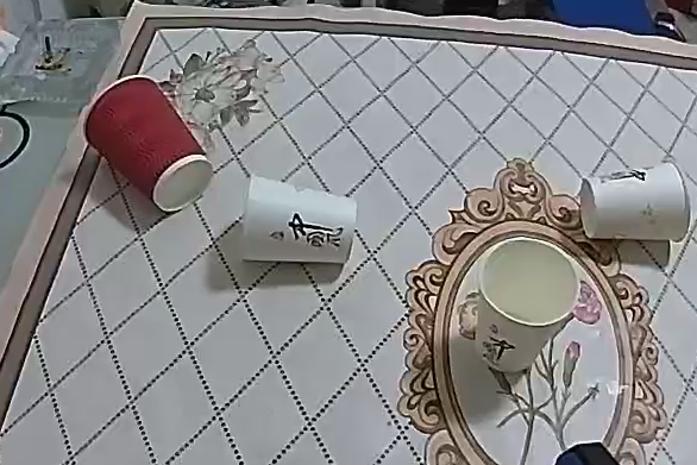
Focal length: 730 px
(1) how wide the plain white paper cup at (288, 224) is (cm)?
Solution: 5.7 centimetres
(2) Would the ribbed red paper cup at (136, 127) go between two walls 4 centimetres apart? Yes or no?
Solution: no
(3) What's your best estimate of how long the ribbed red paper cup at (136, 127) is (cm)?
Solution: 13.3 centimetres
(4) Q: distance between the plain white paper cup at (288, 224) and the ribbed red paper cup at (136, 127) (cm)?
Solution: 17.0 centimetres
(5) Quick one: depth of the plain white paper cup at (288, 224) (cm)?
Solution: 57.3 centimetres
